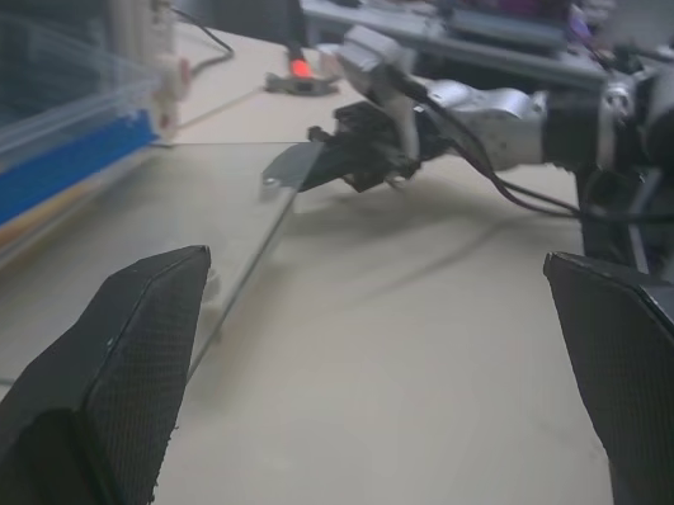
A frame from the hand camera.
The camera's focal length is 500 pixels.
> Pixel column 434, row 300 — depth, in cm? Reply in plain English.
From the lens, pixel column 434, row 300 is about 32.1 cm away.
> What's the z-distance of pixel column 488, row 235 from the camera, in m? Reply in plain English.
The distance from the camera to pixel column 488, row 235 is 0.384 m.
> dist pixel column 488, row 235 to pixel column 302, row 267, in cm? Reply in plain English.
A string stretched from pixel column 488, row 235 to pixel column 302, row 267 would measure 15.1 cm.
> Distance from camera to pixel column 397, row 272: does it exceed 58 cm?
No
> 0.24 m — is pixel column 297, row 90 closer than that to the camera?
No
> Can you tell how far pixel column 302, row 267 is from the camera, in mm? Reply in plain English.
Pixel column 302, row 267 sits 326 mm from the camera.
